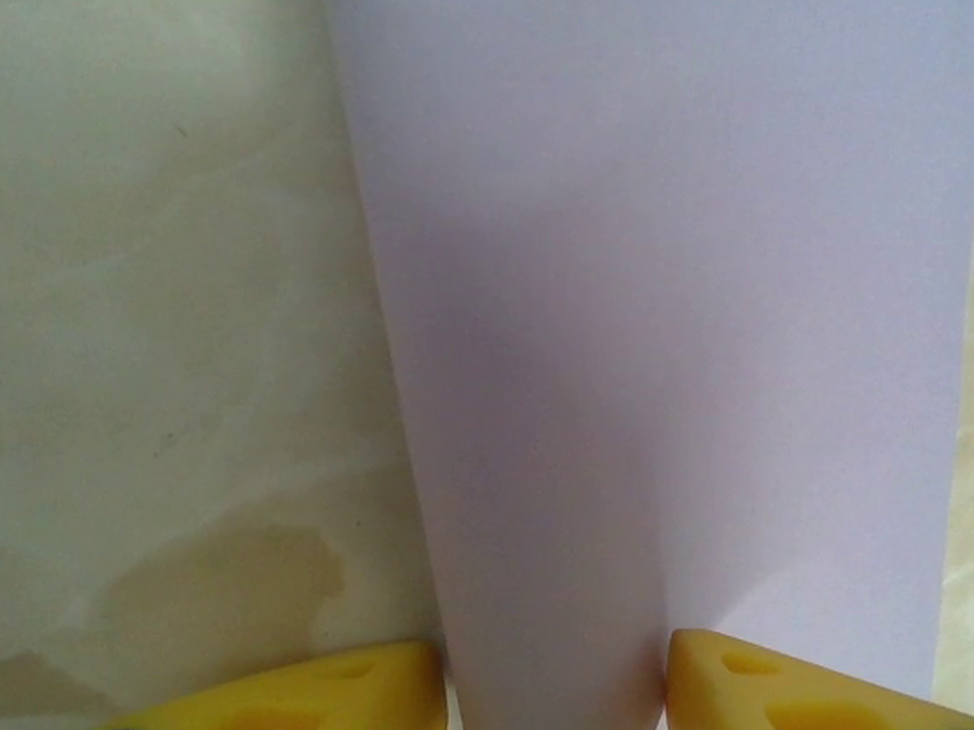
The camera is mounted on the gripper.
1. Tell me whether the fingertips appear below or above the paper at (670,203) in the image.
below
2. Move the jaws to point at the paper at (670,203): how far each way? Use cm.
1.5 centimeters right, 5.7 centimeters up
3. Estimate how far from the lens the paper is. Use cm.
8.5 centimeters
